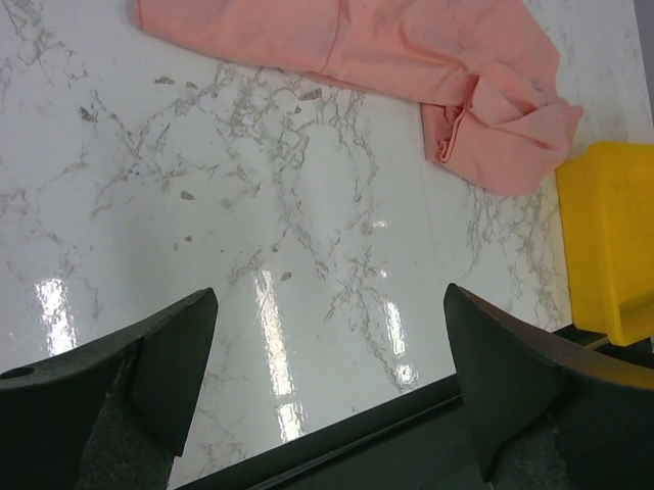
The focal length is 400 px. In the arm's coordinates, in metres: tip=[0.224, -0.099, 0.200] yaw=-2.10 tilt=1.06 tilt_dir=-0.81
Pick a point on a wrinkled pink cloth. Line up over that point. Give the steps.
Wrinkled pink cloth: pixel (475, 60)
Spot straight below the gripper: (223, 294)
Error right in the image ~ 0.234 m
Error up in the image ~ 0.234 m
Image right, in the arm's axes = (cos(yaw), sin(yaw)) = (cos(-2.10), sin(-2.10)) = (-0.505, -0.863)
Image up, in the arm's axes = (-sin(yaw), cos(yaw)) = (0.863, -0.505)
Move = error right * image right + error up * image up = 0.234 * (-0.505, -0.863) + 0.234 * (0.863, -0.505) = (0.084, -0.320) m
Target = tip + move = (0.224, -0.099) + (0.084, -0.320) = (0.308, -0.419) m
Length of the move = sqrt(0.084**2 + (-0.320)**2) = 0.331 m
Already lined up (within 0.02 m)? 0.331 >= 0.02, so no
